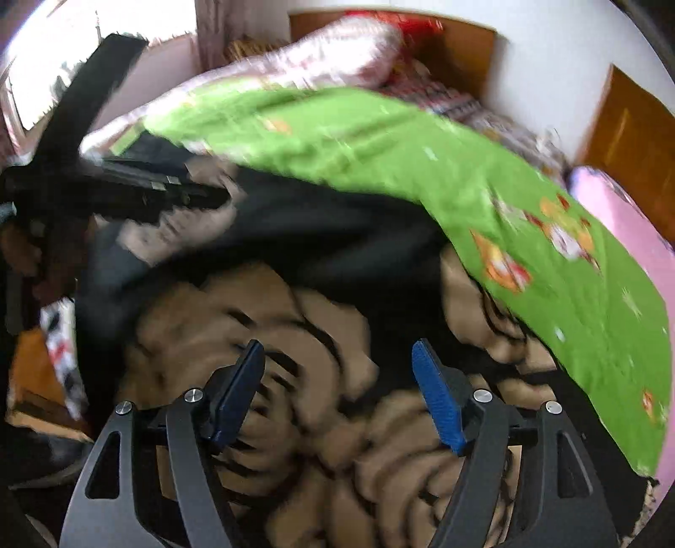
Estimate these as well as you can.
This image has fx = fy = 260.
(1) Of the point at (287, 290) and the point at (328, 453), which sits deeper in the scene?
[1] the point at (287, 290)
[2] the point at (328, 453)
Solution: 1
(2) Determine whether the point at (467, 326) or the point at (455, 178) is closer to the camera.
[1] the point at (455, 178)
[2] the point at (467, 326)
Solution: 2
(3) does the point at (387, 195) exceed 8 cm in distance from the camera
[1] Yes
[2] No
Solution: 1
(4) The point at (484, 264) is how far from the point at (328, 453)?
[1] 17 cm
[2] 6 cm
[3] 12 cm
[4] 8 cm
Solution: 1
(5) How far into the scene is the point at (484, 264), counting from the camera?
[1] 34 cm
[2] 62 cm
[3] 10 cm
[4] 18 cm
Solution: 4
